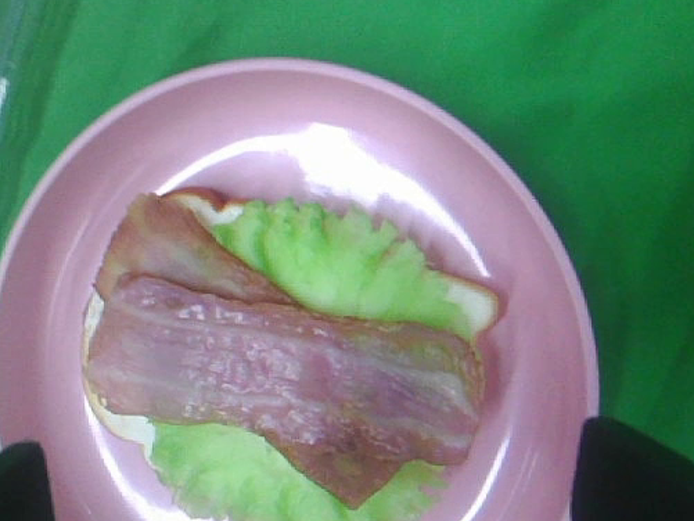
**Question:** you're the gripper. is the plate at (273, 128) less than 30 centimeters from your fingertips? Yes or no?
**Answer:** yes

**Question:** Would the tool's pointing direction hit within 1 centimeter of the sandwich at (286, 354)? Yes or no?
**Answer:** no

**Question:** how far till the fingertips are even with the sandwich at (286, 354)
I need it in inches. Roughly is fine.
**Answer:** 4 inches

